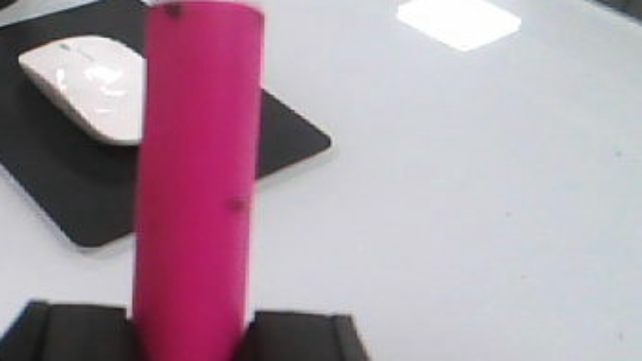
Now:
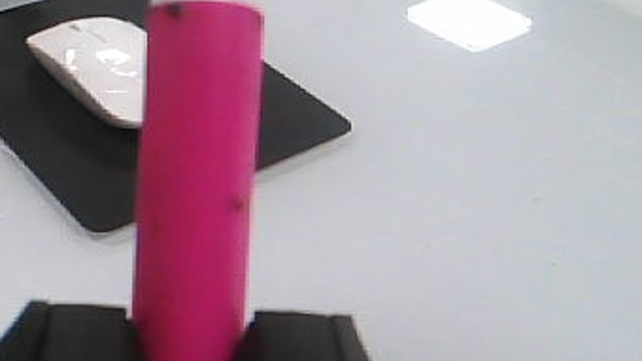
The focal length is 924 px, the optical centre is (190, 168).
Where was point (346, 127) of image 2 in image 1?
[327, 143]
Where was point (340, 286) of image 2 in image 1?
[326, 295]
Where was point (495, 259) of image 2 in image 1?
[471, 269]
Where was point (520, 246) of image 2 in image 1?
[495, 255]
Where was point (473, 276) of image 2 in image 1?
[449, 285]
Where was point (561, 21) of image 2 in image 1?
[539, 34]
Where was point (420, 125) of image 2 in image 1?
[400, 138]
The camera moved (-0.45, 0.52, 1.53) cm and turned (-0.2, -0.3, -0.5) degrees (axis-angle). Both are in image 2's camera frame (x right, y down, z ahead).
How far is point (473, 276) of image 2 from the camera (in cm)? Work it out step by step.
Match in image 1: (449, 285)
Lens distortion: small
Without the rotation = (449, 285) rotated by (0.2, 0.3, 0.5) degrees = (453, 284)
Parallax in x = 453 - 473 = -20 px
Pixels from centre = 453 - 190 = 263 px
Depth = (focal length * move right - pixels from centre * move ahead) / parallax = (924 * (-0.45) - 263 * 1.53) / (-20) = (-415.8 - 402.39) / (-20) = -818.19 / (-20) = 40.9 cm
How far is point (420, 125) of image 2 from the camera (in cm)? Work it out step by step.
Match in image 1: (400, 138)
Lens distortion: small
Without the rotation = (400, 138) rotated by (0.2, 0.3, 0.5) degrees = (405, 137)
Parallax in x = 405 - 420 = -15 px
Pixels from centre = 405 - 190 = 215 px
Depth = (focal length * move right - pixels from centre * move ahead) / parallax = (924 * (-0.45) - 215 * 1.53) / (-15) = (-415.8 - 328.95) / (-15) = -744.75 / (-15) = 49.6 cm
